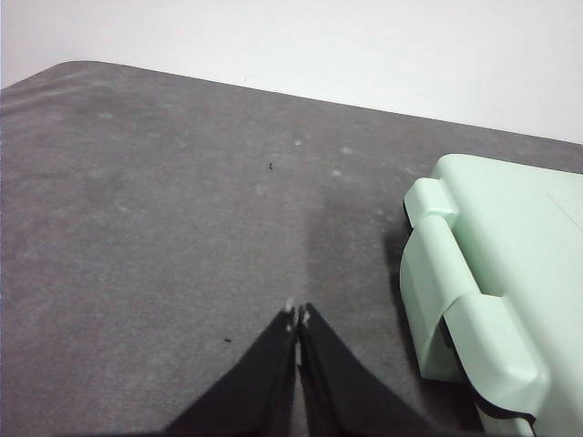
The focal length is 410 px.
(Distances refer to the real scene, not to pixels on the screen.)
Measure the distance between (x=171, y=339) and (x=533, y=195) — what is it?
0.260m

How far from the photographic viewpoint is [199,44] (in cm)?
65.3

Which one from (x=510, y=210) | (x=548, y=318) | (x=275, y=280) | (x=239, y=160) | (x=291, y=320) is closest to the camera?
(x=291, y=320)

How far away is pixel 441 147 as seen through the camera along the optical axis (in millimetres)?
594

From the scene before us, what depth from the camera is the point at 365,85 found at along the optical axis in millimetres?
681

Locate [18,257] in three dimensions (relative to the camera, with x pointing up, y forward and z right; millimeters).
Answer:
(-26, 286, -192)

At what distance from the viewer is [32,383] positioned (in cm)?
21.4

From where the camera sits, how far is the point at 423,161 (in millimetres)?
541

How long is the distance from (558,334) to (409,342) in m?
0.112

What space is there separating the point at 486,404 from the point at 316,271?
0.166 meters

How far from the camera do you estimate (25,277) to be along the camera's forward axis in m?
0.272

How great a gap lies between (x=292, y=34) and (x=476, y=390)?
1.947 feet

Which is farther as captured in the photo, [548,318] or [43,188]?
[43,188]

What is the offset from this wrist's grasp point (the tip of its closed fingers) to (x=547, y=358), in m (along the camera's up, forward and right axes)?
(-0.027, 0.047, 0.101)

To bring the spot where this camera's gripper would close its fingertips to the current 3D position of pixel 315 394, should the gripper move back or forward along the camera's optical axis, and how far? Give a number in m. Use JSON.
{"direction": "back", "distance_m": 0.036}

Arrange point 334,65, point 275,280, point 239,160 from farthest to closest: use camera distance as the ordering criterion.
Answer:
1. point 334,65
2. point 239,160
3. point 275,280

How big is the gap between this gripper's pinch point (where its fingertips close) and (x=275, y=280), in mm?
185

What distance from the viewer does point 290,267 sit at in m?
0.322

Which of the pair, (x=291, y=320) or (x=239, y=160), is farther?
(x=239, y=160)

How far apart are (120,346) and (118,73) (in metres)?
0.523

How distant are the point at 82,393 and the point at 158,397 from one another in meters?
0.038

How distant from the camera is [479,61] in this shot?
657mm

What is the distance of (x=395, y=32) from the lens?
25.07 inches

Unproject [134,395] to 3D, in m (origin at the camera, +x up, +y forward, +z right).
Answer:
(-0.093, 0.219, -0.086)

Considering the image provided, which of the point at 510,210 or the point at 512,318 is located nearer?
the point at 512,318

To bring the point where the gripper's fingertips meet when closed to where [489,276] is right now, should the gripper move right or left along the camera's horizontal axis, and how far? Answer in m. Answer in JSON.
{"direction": "right", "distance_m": 0.101}

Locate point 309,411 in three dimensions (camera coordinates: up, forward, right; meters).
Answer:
(-0.049, 0.105, 0.003)
